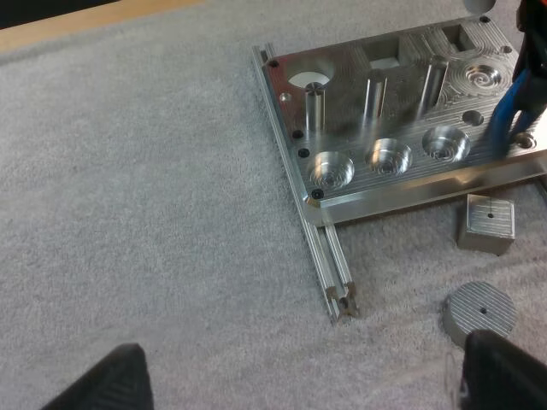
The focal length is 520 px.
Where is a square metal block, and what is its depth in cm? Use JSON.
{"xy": [487, 231], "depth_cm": 43.6}
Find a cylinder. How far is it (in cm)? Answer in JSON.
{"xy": [314, 89], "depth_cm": 43.6}
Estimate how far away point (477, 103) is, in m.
0.475
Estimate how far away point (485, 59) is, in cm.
50.5
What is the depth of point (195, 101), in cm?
57.5
